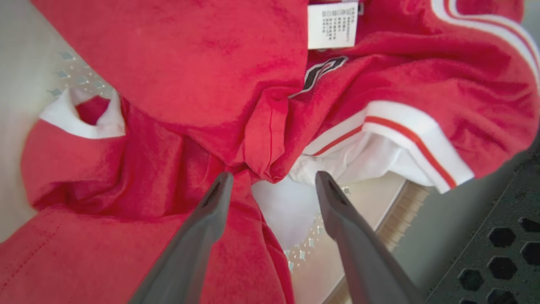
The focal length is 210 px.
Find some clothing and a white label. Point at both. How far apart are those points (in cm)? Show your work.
Clothing: at (411, 104), depth: about 9.2 cm
White label: at (332, 17), depth: about 13.0 cm
Gap across the image: about 7.1 cm
Depth gap = 13.0 - 9.2 = 3.8 cm
Straight-line distance = sqrt(gap across the image^2 + depth gap^2) = sqrt(7.1^2 + 3.8^2) = 8.1 cm
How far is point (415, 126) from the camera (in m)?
0.090
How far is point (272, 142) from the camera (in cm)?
13.4
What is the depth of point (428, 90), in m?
0.092
